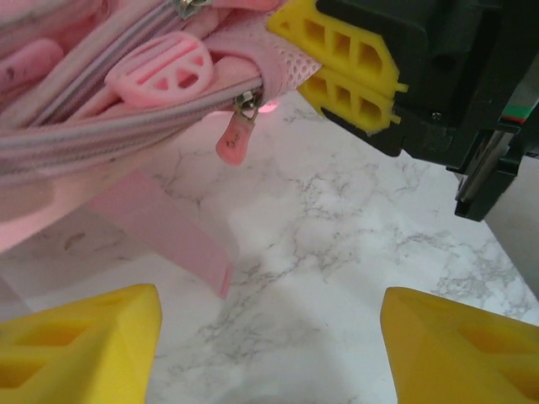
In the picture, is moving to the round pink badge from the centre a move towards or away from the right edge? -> away from
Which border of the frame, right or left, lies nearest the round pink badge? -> left
